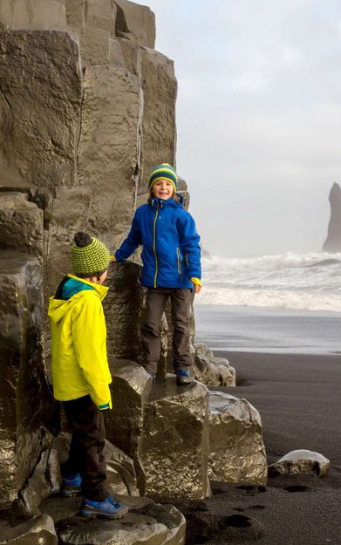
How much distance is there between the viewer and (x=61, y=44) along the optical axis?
5010 millimetres

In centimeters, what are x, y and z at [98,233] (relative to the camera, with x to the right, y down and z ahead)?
(-56, -30, 544)

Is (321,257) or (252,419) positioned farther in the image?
(321,257)

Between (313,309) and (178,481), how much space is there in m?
16.8

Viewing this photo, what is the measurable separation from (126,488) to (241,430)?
3.86 feet

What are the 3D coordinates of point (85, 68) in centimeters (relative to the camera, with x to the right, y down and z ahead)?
(-64, -153, 527)

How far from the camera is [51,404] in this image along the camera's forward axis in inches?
157

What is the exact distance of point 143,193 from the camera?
7.29m

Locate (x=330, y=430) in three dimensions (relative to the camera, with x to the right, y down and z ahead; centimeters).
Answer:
(144, 141, 629)

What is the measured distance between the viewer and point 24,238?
13.7ft

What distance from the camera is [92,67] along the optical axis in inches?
209

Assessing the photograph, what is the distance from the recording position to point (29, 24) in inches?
212

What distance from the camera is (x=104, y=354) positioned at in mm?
3474

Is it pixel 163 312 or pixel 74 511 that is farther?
pixel 163 312

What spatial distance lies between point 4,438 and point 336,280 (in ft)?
82.7

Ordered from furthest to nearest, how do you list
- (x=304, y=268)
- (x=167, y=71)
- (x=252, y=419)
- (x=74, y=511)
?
1. (x=304, y=268)
2. (x=167, y=71)
3. (x=252, y=419)
4. (x=74, y=511)

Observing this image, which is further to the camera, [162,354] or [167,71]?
[167,71]

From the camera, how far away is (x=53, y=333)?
357 centimetres

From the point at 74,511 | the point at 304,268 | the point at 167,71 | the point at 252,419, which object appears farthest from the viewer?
the point at 304,268

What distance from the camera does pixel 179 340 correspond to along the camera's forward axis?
476 centimetres

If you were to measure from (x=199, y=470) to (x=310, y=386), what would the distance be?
14.9ft

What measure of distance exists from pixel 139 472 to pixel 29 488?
822 mm

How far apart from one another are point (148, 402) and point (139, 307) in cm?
92
